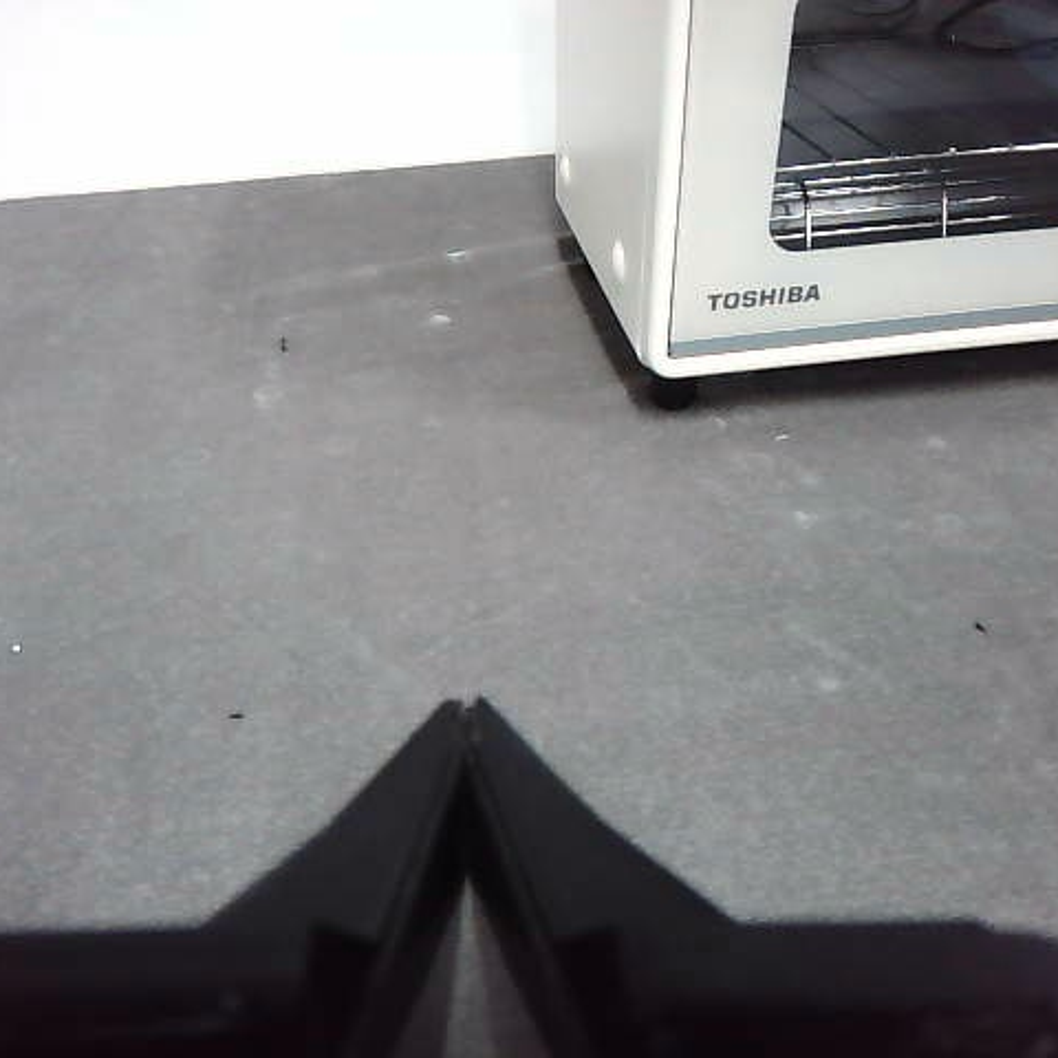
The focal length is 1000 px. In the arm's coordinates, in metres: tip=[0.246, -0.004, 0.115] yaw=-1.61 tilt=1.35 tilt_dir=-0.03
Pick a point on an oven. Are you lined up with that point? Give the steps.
Oven: at (845, 199)
Going straight down, the gripper lands: below the picture
Gap right in the picture ~ 0.129 m
Gap up in the picture ~ 0.260 m
Picture right, in the arm's axes = (cos(yaw), sin(yaw)) = (cos(-1.61), sin(-1.61)) = (-0.039, -0.999)
Picture up, in the arm's axes = (-sin(yaw), cos(yaw)) = (0.999, -0.039)
Move = gap right * picture right + gap up * picture up = 0.129 * (-0.039, -0.999) + 0.260 * (0.999, -0.039) = (0.255, -0.139) m
Goal = tip + move = (0.246, -0.004) + (0.255, -0.139) = (0.501, -0.143) m
Distance to move = sqrt(0.255**2 + (-0.139)**2) = 0.290 m
Lined up (within 0.02 m)? 0.290 >= 0.02, so no
